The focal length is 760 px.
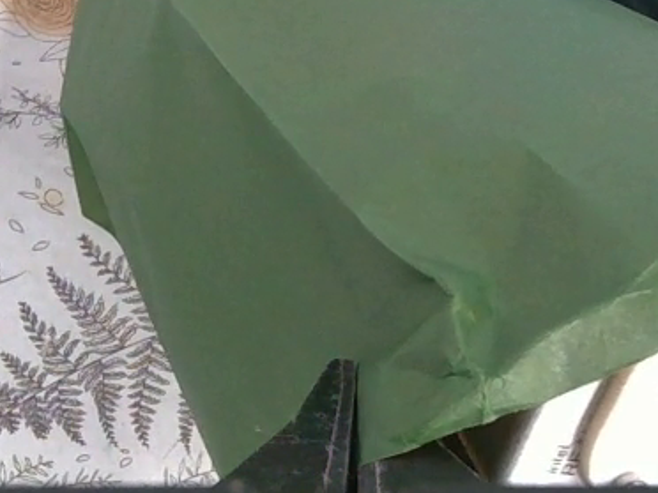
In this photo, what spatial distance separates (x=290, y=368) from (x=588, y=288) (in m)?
0.058

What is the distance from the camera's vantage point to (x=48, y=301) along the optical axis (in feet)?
1.034

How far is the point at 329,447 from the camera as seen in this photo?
9.6 cm

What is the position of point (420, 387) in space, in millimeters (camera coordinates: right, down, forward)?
(14, 21, 113)

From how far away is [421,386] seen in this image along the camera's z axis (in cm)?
11.2

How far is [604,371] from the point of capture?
0.113 metres

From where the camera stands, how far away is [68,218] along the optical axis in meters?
0.326

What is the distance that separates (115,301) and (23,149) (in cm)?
7.4

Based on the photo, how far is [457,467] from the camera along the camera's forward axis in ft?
0.293

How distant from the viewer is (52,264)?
319mm

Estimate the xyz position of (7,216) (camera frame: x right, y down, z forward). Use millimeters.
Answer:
(-130, -12, 316)

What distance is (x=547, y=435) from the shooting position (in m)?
0.117

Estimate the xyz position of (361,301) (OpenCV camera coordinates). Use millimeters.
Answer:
(6, 9, 129)

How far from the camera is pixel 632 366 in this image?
11.4cm
